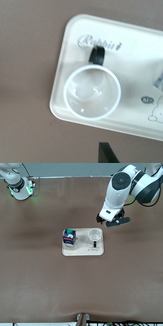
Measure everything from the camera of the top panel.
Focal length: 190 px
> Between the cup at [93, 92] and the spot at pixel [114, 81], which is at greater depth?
the cup at [93, 92]
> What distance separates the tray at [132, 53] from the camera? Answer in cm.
40.6cm
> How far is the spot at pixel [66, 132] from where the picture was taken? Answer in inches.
17.1in
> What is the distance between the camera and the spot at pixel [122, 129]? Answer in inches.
17.3in
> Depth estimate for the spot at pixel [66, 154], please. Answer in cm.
44.7cm
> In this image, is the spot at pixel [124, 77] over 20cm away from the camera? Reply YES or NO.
YES
